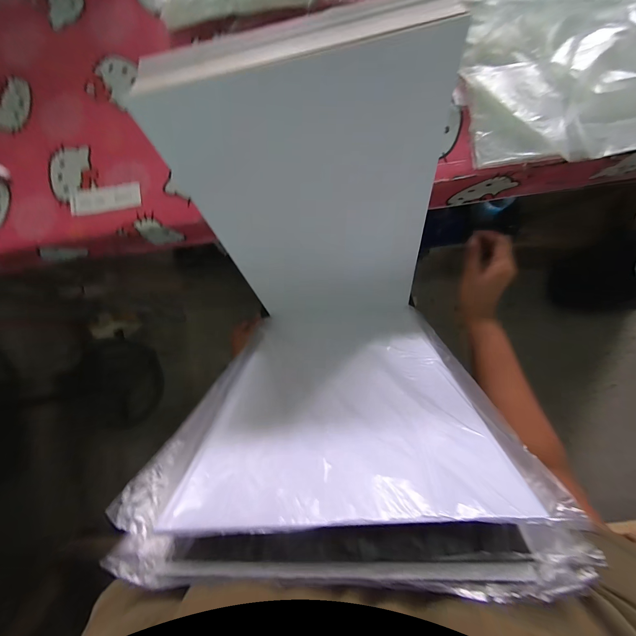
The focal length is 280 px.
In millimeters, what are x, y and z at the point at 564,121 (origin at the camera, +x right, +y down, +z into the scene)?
(292, -233, 334)

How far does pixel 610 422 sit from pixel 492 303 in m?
1.312

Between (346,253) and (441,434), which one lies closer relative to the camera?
(441,434)

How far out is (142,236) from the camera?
41.7 cm

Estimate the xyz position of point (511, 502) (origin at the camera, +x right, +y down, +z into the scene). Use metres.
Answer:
(0.120, 0.114, 0.174)

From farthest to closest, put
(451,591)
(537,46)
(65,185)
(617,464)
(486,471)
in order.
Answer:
(617,464) > (65,185) > (537,46) > (486,471) > (451,591)

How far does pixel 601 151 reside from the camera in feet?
1.055

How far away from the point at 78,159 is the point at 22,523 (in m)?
1.870

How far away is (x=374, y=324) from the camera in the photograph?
46.4cm

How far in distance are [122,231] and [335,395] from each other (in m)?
0.373

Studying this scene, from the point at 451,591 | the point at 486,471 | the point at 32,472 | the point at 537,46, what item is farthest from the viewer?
the point at 32,472

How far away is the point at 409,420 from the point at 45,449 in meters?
1.957

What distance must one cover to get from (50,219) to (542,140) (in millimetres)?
658

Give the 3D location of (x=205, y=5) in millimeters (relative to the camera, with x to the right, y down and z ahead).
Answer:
(-145, -402, 363)

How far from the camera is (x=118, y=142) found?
397mm

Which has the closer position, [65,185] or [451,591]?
[451,591]

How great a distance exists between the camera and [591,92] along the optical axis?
0.325 metres

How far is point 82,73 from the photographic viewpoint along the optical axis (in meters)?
0.402

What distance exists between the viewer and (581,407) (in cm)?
125.1

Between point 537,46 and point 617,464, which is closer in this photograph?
point 537,46

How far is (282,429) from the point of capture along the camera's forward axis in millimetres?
262

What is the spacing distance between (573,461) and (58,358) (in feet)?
7.866

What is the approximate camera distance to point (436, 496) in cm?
18.3
